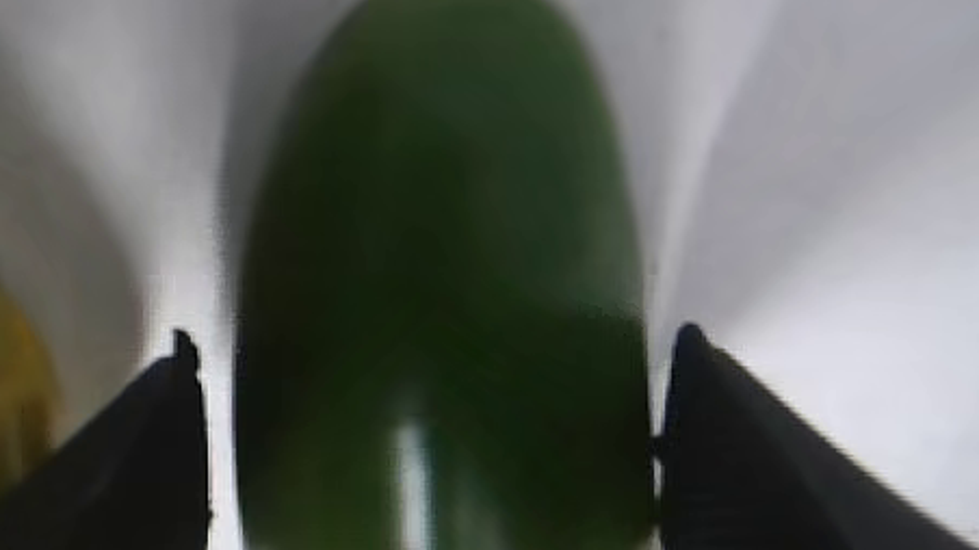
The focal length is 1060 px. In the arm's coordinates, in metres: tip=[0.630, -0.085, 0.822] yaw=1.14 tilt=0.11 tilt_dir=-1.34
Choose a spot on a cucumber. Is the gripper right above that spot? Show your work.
Cucumber: pixel (440, 260)
Where the gripper would land: (432, 424)
Gap right in the picture ≈ 0.001 m
Gap up in the picture ≈ 0.024 m
Picture right, in the arm's axes = (cos(yaw), sin(yaw)) = (cos(1.14), sin(1.14)) = (0.418, 0.909)
Picture up, in the arm's axes = (-sin(yaw), cos(yaw)) = (-0.909, 0.418)
Move = gap right * picture right + gap up * picture up = 0.001 * (0.418, 0.909) + 0.024 * (-0.909, 0.418) = (-0.021, 0.011) m
Goal = tip + move = (0.630, -0.085) + (-0.021, 0.011) = (0.609, -0.074) m
Distance to move = sqrt((-0.021)^2 + 0.011^2) = 0.024 m
Lined up (within 0.02 m)? 0.024 >= 0.02, so no
